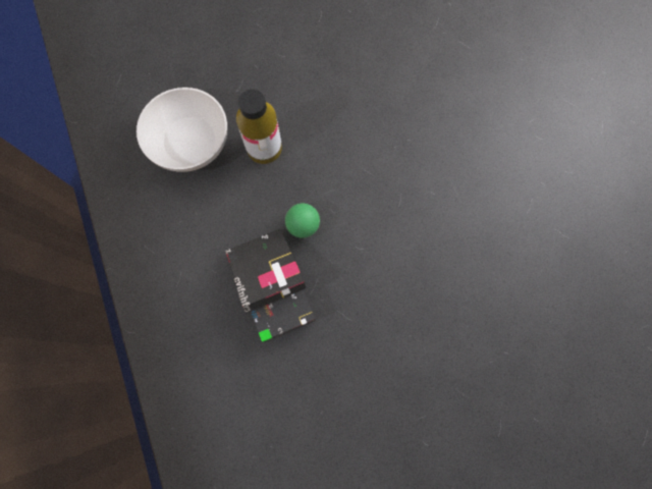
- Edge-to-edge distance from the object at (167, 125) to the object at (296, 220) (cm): 11.5
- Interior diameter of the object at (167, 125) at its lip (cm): 10.9
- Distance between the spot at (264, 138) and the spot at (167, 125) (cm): 16.0
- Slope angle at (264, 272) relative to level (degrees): 26
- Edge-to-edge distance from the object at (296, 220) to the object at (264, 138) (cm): 7.6
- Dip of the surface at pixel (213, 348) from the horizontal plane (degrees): 0
